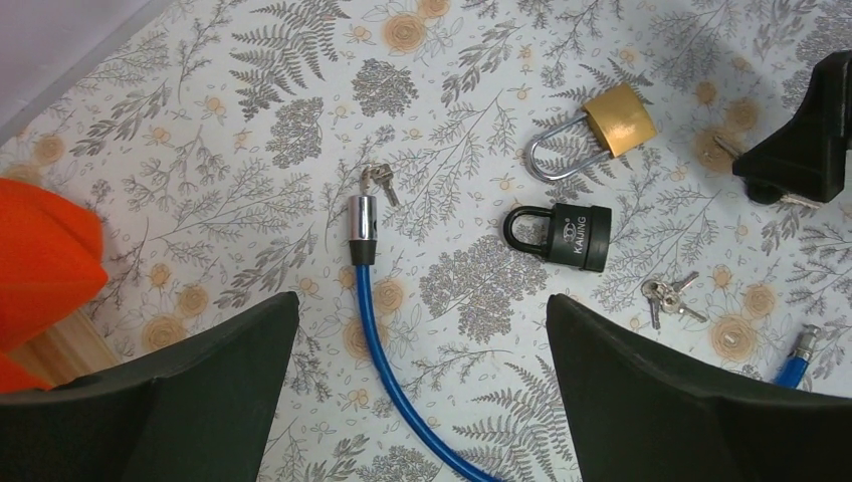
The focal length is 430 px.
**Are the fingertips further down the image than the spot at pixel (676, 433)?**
No.

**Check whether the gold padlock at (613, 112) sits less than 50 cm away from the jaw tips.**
yes

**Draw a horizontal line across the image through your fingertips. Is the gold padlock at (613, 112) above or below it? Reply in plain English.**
In the image, the gold padlock at (613, 112) is above the fingertips.

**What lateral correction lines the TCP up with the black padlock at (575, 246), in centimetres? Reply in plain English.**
About 12.6 cm right.

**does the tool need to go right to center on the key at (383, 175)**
no

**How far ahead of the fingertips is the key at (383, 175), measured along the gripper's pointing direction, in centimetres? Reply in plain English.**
Approximately 22.3 cm.

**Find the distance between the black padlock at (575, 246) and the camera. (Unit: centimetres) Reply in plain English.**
Looks like 36.3 cm.

